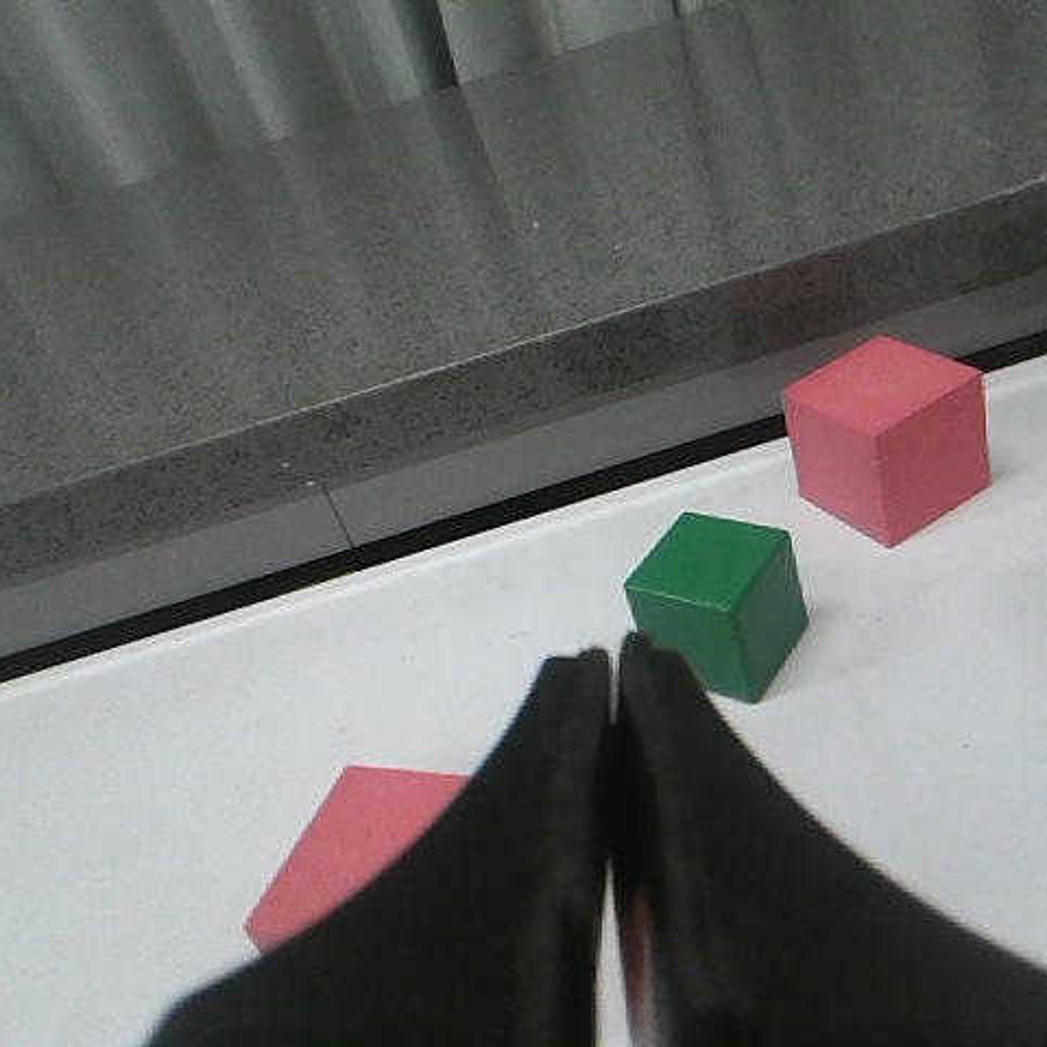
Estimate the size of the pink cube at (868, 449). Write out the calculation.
Actual size: about 9.2 cm
Endpoints: (801, 488), (980, 385)
Size in pixels = sqrt((980 - 801)^2 + (488 - 385)^2) = 207 px
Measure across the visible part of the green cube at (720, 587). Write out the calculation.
Actual size: about 6.7 cm
Endpoints: (661, 538), (791, 647)
Size in pixels = sqrt((791 - 661)^2 + (647 - 538)^2) = 170 px
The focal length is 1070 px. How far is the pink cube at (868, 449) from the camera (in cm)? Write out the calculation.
Depth = focal length * actual size / size in pixels = 1070 * 9.2 / 207 = 47.6 cm
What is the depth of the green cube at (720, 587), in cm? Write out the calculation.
Depth = focal length * actual size / size in pixels = 1070 * 6.7 / 170 = 42.2 cm
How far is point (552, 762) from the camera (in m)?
0.09
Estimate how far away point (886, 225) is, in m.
0.50
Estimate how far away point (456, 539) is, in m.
0.57
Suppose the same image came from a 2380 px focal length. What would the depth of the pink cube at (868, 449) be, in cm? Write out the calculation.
Depth = focal length * actual size / size in pixels = 2380 * 9.2 / 207 = 105.8 cm
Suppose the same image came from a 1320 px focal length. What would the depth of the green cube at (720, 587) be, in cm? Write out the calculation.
Depth = focal length * actual size / size in pixels = 1320 * 6.7 / 170 = 52.0 cm
